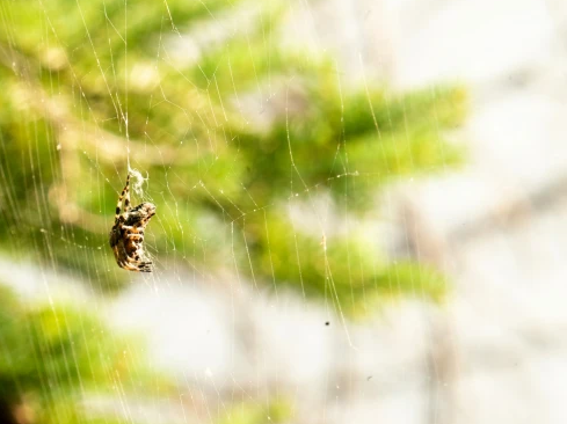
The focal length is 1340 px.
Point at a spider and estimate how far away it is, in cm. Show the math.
Pixel: (131, 232)
Edge pixels: (128, 174), (133, 271)
Span in pixels = sqrt((133 - 128)^2 + (271 - 174)^2) = 97 px
Actual span ≈ 2.0 cm
Distance = focal length * actual span / span in pixels = 1340 * 2.0 / 97 = 27.6 cm
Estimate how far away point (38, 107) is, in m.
0.294
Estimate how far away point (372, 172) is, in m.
0.298
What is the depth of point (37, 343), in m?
0.294
